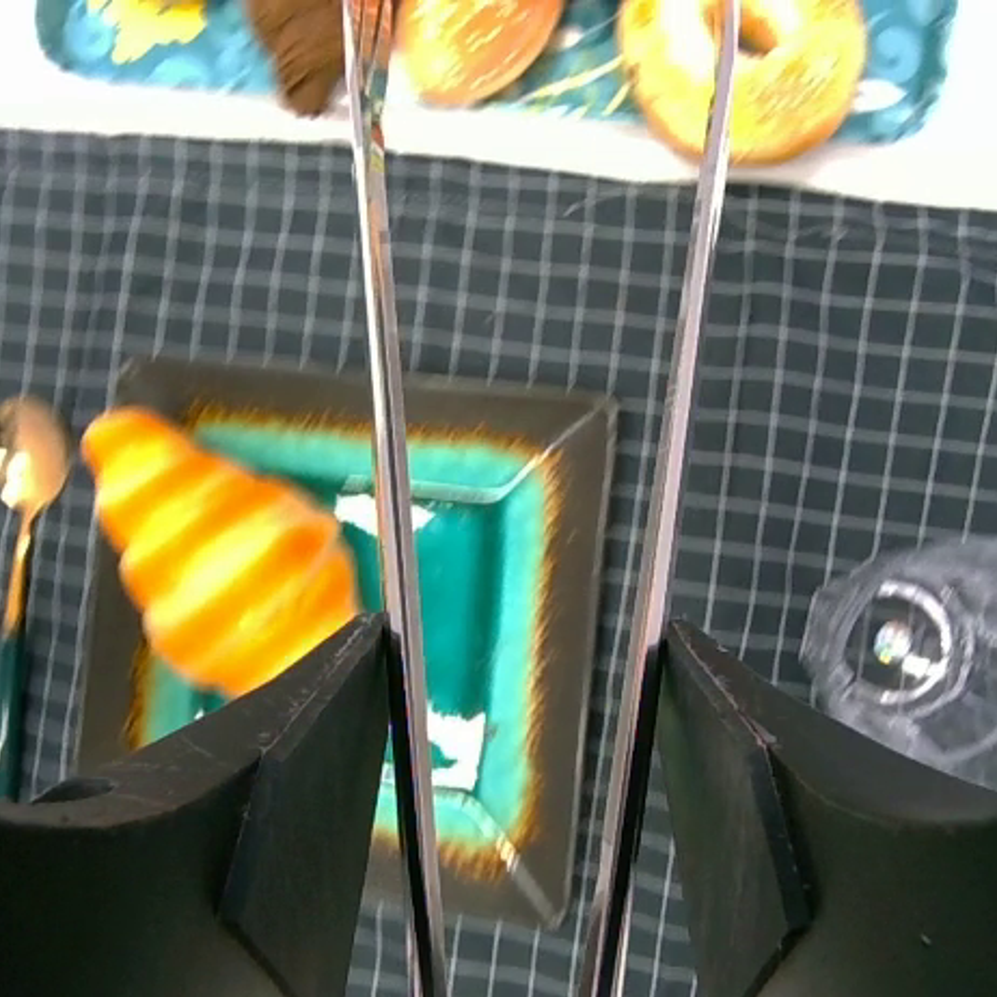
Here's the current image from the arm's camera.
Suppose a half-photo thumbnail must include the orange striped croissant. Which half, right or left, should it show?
left

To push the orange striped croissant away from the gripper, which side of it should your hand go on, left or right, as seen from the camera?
right

